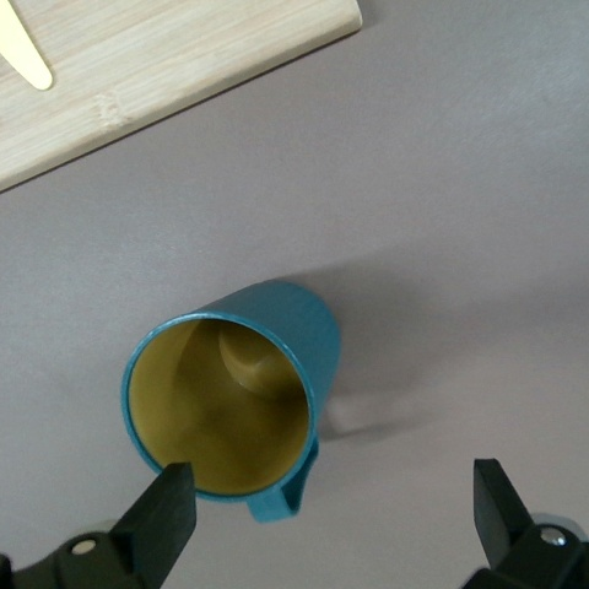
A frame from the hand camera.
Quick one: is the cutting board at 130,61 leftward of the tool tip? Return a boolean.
true

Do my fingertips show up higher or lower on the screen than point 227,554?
higher

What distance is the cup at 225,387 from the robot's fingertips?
121 millimetres

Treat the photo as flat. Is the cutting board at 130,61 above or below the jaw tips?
above

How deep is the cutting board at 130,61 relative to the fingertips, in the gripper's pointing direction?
96 millimetres

